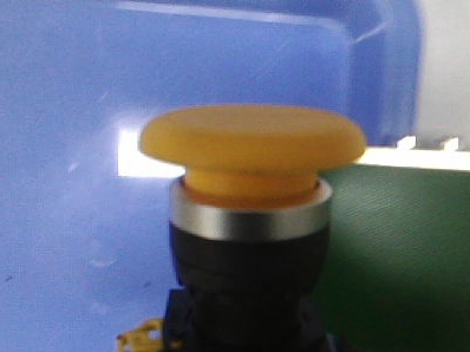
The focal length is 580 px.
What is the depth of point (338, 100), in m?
0.252
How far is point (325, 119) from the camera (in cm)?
10.8
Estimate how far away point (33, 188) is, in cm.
26.9
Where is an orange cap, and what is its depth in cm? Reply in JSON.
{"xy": [255, 156], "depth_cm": 9.6}
